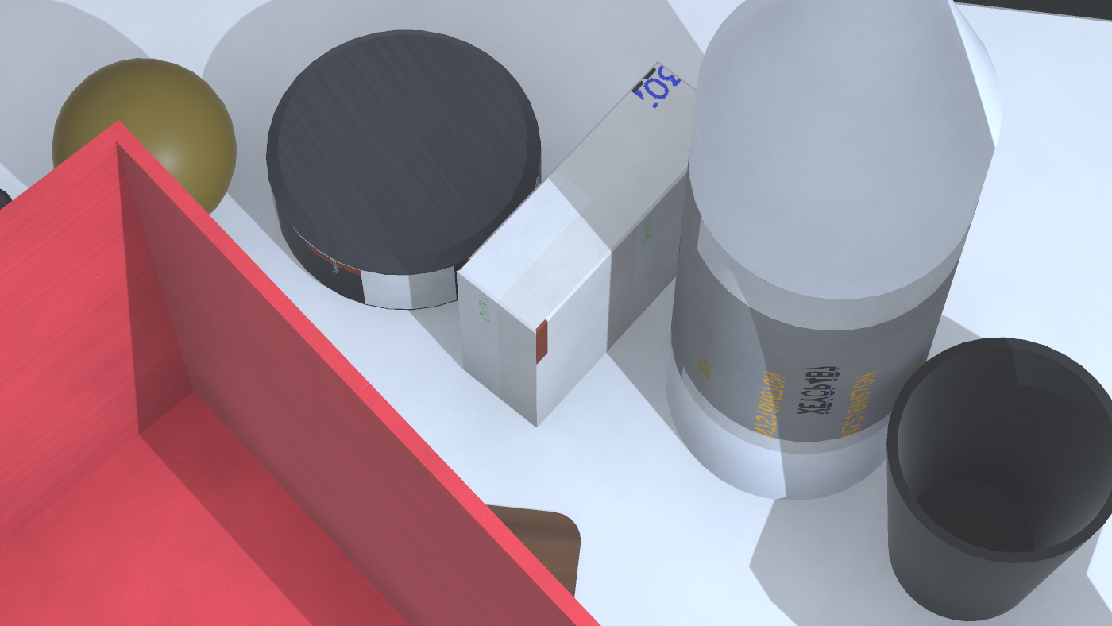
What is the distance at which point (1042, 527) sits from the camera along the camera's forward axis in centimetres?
81.8

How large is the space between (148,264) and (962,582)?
9.62 inches

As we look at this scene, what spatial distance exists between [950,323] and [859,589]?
0.09 m

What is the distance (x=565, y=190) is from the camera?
0.80 metres

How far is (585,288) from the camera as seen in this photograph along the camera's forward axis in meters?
0.79

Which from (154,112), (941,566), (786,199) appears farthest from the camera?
(154,112)

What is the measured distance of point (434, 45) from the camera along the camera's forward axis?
0.86 meters

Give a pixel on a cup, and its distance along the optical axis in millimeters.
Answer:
(994, 473), 827 millimeters

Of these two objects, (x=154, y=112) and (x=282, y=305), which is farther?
(x=154, y=112)

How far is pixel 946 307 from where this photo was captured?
862 millimetres

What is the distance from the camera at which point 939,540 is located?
74.4cm

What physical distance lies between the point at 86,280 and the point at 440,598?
0.424 ft

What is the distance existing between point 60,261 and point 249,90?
0.608ft

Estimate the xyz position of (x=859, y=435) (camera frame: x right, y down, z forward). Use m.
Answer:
(0.088, 0.036, 0.795)

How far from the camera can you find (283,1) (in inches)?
35.66

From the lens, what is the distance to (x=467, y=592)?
2.350ft

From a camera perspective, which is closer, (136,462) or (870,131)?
(870,131)

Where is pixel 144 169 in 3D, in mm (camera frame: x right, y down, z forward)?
(-104, -36, 690)
